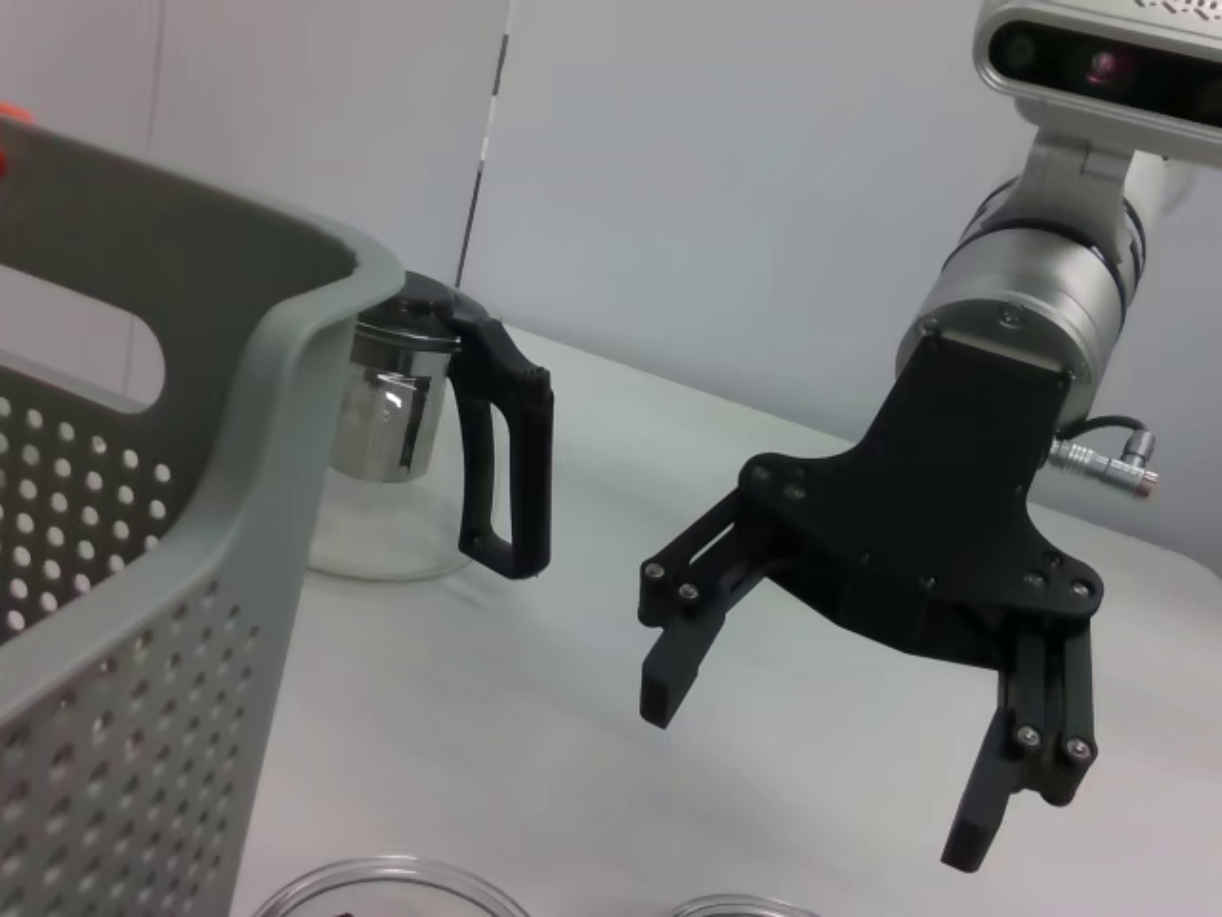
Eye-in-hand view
Along whichever side is longest, how long is the black handle at column 489, row 371?
That's around 4.3 inches.
Could you estimate how far the black handle at column 489, row 371 is from the camera?
Roughly 18.4 inches.
